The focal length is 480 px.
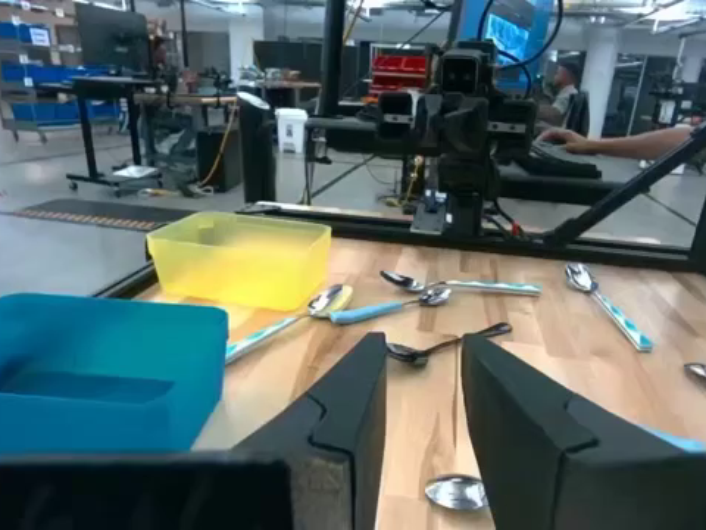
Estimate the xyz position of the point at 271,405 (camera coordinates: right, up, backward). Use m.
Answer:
(-0.063, -0.109, -0.374)

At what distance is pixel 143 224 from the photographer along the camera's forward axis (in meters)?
3.571

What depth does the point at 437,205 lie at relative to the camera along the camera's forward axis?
2.825 feet

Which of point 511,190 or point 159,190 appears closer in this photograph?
point 511,190

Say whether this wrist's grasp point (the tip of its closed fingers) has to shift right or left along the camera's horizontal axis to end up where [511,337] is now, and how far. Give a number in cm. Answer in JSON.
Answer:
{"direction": "right", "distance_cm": 14.6}

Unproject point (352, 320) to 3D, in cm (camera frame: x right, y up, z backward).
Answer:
(0.0, -5.8, -49.9)

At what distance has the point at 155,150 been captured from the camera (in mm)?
4878

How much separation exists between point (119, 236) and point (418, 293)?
3218 mm

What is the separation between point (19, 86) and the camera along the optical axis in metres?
5.161

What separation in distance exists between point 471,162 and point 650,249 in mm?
322

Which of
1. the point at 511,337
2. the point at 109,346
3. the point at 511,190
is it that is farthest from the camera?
the point at 511,190

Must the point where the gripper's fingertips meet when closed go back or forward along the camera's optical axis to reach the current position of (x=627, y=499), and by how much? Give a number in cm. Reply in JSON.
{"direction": "back", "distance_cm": 6.3}

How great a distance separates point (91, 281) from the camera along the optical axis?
8.706ft

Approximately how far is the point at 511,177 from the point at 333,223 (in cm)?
47.9

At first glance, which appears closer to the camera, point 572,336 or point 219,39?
point 572,336

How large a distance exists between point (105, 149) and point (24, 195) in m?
1.304

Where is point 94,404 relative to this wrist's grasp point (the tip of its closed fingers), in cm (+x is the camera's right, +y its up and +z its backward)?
(-15.7, -5.6, -15.8)

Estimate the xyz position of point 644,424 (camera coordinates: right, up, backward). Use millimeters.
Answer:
(229, -125, -356)

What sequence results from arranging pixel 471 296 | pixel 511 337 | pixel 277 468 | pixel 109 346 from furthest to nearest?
pixel 471 296 > pixel 511 337 > pixel 109 346 > pixel 277 468

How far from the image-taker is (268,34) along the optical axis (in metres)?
5.113

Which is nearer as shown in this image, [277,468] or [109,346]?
[277,468]

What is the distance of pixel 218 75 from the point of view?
16.768ft

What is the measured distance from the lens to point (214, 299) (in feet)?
1.766

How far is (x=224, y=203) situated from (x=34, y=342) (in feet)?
12.466

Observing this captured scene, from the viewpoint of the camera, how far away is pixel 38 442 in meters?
0.284

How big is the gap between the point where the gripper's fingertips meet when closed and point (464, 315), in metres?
0.431

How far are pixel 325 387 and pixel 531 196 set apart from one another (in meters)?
1.059
